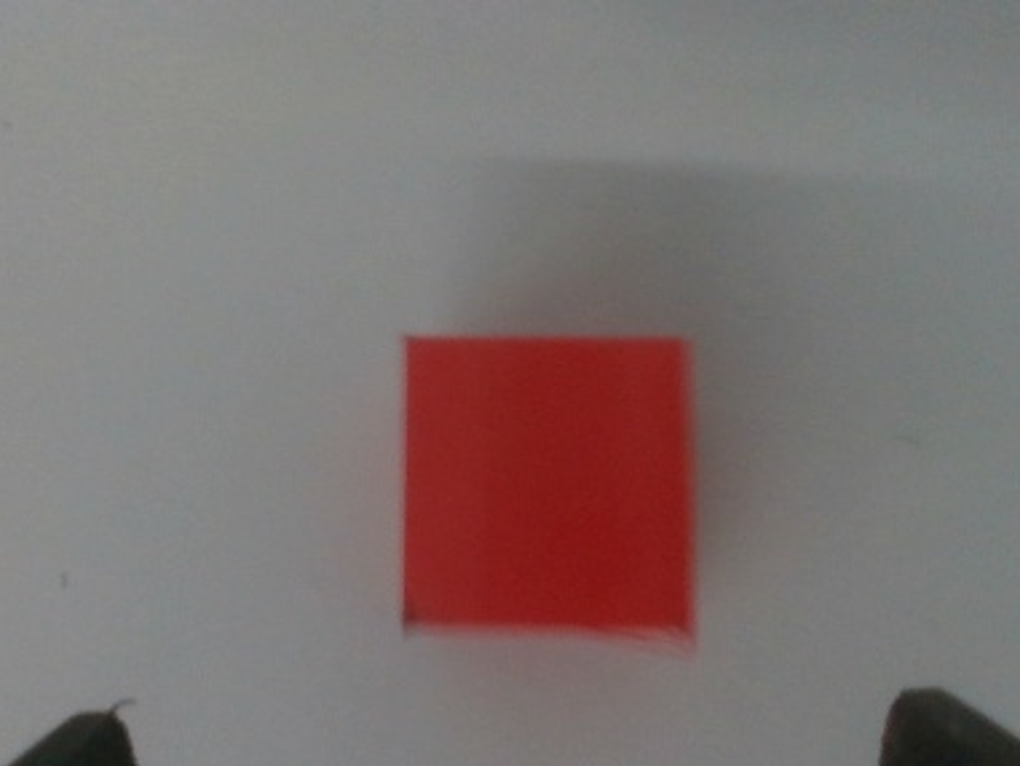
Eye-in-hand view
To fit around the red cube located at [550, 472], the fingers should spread 4.8 centimetres.
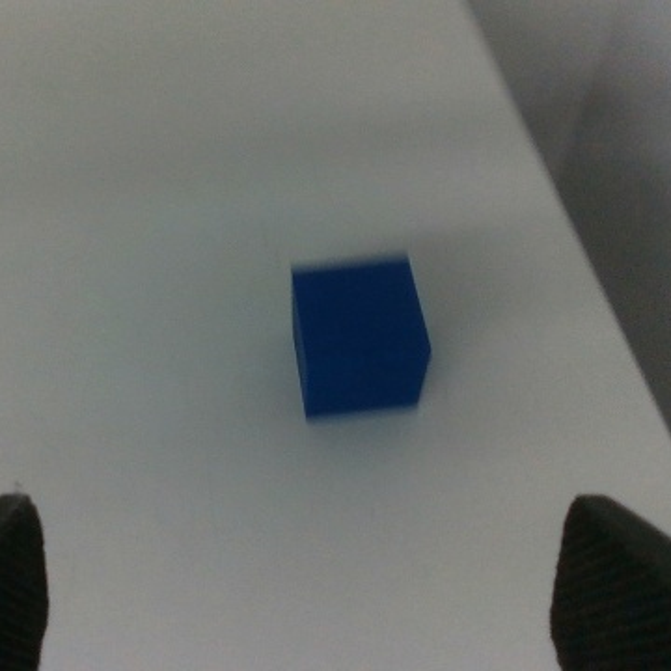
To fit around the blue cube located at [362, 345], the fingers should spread 4.9 centimetres.
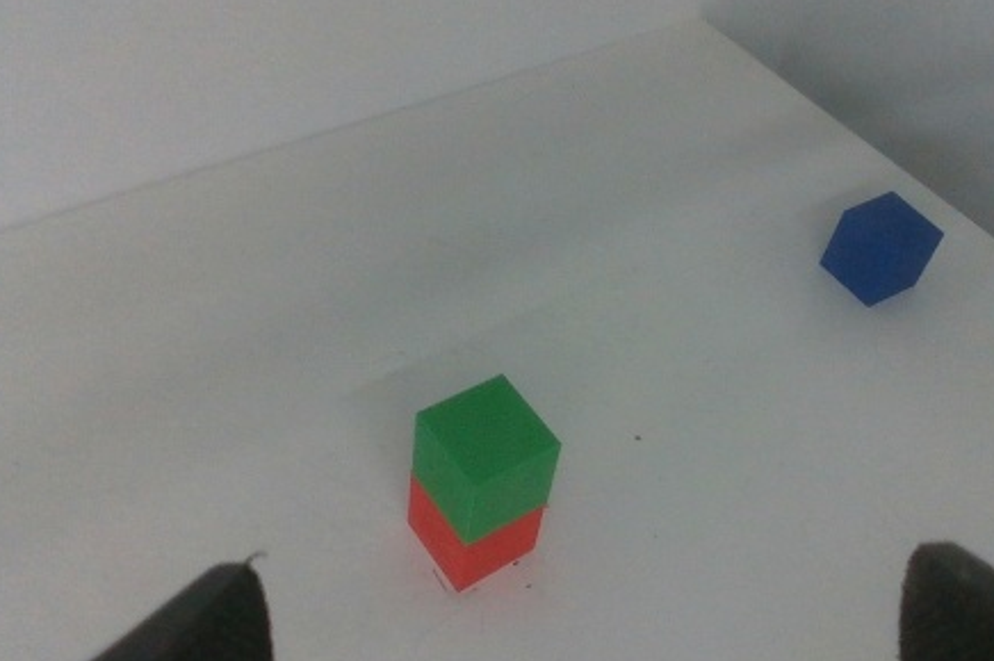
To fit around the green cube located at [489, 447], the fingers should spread 6.8 centimetres.
